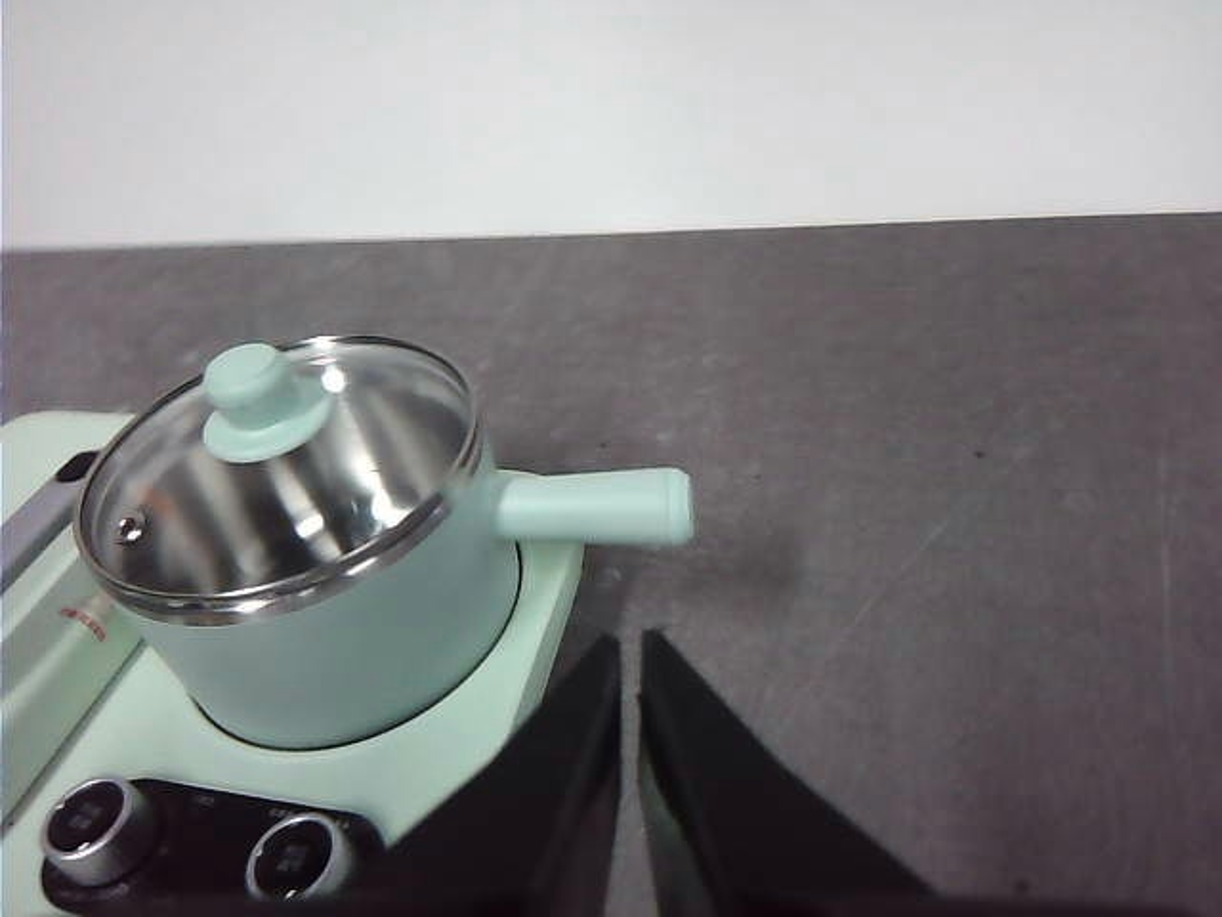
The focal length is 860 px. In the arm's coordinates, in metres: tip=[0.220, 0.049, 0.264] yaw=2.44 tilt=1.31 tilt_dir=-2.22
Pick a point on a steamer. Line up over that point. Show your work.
Steamer: at (346, 612)
Spot straight below the gripper: below the picture
Offset right in the picture ≈ -0.121 m
Offset up in the picture ≈ 0.129 m
Picture right, in the arm's axes = (cos(yaw), sin(yaw)) = (cos(2.44), sin(2.44)) = (-0.764, 0.645)
Picture up, in the arm's axes = (-sin(yaw), cos(yaw)) = (-0.645, -0.764)
Move = offset right × picture right + offset up × picture up = -0.121 × (-0.764, 0.645) + 0.129 × (-0.645, -0.764) = (0.009, -0.177) m
Goal = tip + move = (0.220, 0.049) + (0.009, -0.177) = (0.229, -0.128) m
Distance to move = √(0.009² + (-0.177)²) = 0.177 m
Lined up before moving (within 0.02 m)? 0.177 ≥ 0.02, so no
